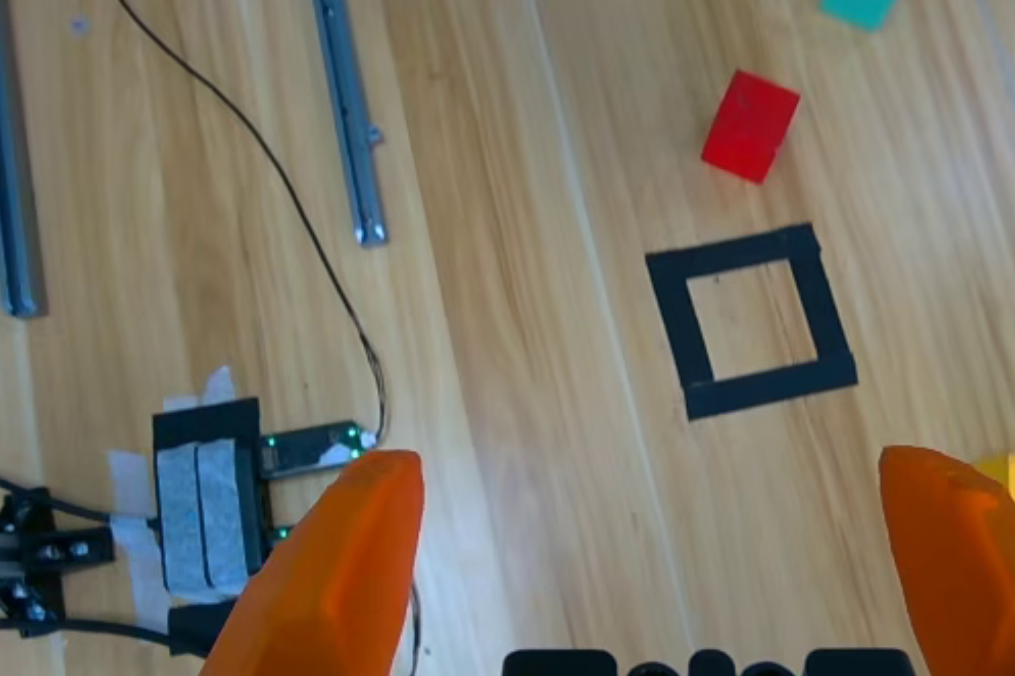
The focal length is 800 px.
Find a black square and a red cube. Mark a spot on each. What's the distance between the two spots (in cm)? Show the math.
Black square: pixel (795, 246), depth: about 47.5 cm
Red cube: pixel (754, 117), depth: about 44.3 cm
Offset in the image plane: about 7.1 cm
Depth offset = 47.5 - 44.3 = 3.2 cm
Distance = sqrt(offset in the image plane^2 + depth offset^2) = sqrt(7.1^2 + 3.2^2) = 7.8 cm
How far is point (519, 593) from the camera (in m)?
0.427
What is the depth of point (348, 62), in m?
0.462
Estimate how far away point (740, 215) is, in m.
0.476
